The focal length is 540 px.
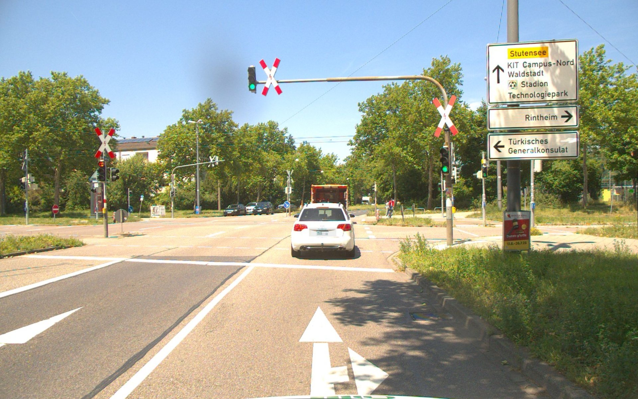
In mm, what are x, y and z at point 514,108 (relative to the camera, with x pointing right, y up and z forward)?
(4375, 1921, 12356)

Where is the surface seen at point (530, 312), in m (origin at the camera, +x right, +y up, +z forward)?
(2.54, -1.36, 6.63)

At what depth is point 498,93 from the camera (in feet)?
40.7

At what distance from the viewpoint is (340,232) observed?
13756 millimetres

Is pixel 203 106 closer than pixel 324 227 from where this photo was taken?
No

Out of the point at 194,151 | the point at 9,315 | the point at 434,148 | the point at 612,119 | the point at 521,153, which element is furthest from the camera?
the point at 194,151

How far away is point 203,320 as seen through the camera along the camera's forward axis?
688 centimetres

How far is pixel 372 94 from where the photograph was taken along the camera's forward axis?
66398 mm

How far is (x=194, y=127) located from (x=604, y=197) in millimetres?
49324

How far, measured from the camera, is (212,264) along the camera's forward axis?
13127 millimetres

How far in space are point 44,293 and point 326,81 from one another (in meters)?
12.2

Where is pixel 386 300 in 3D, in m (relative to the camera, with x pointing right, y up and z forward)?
(0.97, -1.55, 8.39)

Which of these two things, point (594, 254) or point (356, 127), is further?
point (356, 127)

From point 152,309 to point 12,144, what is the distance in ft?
196

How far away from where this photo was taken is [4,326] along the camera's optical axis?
21.9 ft

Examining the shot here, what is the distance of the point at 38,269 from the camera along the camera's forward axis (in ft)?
40.0

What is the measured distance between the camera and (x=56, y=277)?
1070 centimetres

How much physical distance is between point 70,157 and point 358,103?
33.5m

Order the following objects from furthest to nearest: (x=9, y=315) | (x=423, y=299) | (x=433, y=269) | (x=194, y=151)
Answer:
(x=194, y=151), (x=433, y=269), (x=423, y=299), (x=9, y=315)

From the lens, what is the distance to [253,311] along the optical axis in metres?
7.52

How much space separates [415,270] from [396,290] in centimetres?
208

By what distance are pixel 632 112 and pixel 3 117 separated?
63.7 metres
